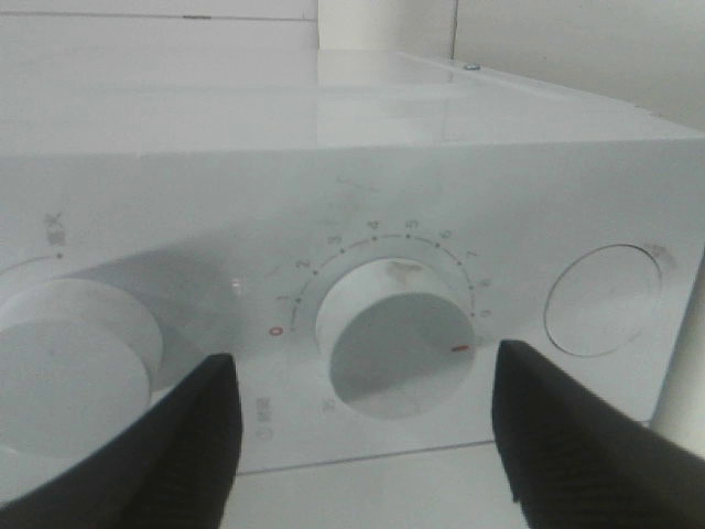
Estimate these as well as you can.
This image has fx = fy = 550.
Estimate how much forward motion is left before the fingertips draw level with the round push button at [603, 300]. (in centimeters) 3.3 centimeters
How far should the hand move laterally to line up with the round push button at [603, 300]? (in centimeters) right 6.8 centimeters
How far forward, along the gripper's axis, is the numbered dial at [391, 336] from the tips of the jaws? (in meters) 0.007 meters
